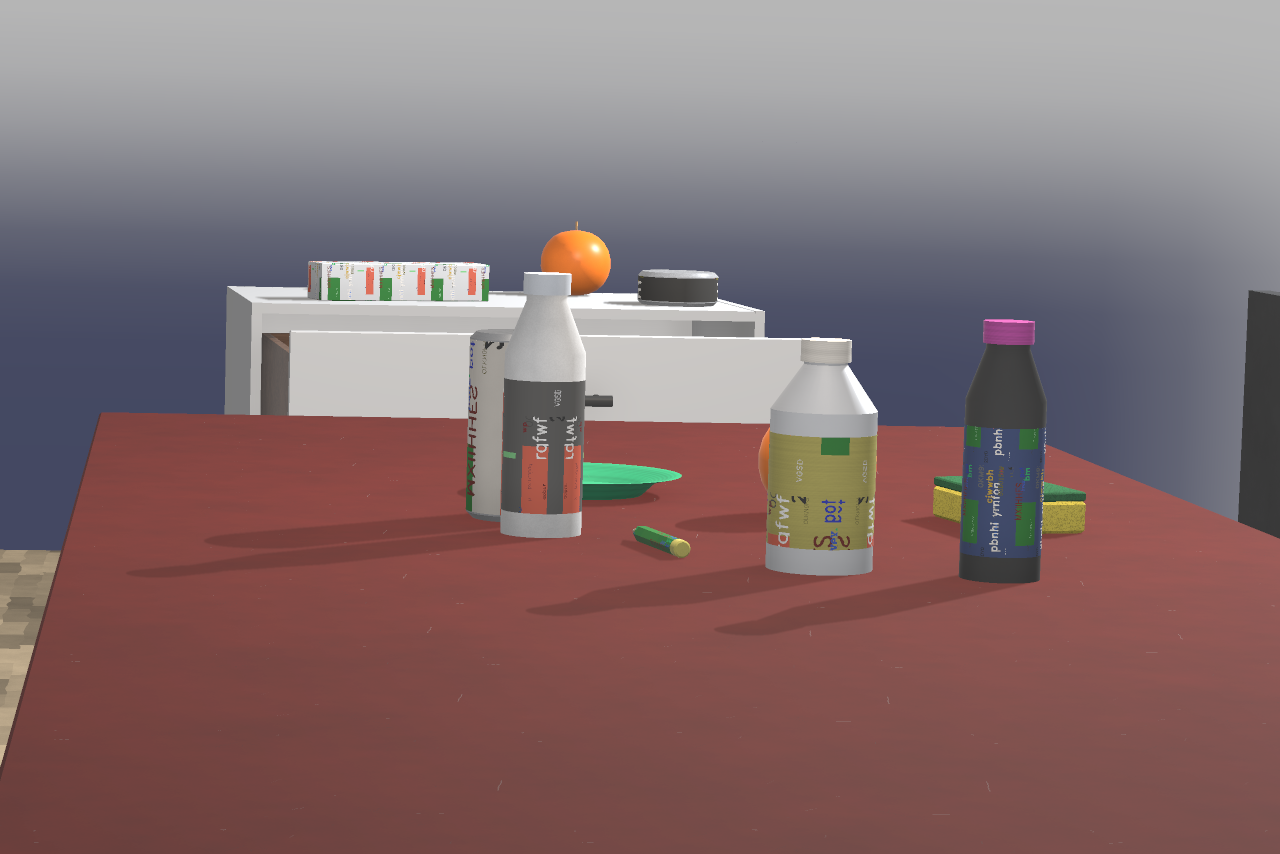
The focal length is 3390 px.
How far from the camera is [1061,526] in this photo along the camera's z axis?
2.22 meters

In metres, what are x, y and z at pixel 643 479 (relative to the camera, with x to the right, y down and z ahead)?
(0.002, 0.037, 2.394)

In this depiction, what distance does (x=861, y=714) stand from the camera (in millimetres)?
1527

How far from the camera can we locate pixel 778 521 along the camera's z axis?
1996 mm

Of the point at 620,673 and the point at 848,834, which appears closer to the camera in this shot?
the point at 848,834

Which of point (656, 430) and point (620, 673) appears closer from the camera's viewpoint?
point (620, 673)

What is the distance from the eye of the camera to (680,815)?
4.253 feet

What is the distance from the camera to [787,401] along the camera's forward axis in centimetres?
199.2

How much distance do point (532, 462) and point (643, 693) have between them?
0.56 metres

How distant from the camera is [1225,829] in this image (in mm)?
1300

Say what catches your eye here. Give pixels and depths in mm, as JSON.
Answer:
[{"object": "bottle", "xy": [1003, 460], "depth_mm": 1968}]

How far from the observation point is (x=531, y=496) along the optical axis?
2119 mm

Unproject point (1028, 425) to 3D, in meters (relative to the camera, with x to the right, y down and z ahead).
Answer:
(0.226, -0.001, 1.969)

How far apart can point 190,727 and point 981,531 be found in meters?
0.66

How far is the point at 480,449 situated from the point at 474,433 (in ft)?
0.04

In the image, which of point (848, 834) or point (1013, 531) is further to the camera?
point (1013, 531)

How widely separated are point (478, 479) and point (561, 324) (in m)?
0.14

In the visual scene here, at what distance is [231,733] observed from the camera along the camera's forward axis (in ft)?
4.71
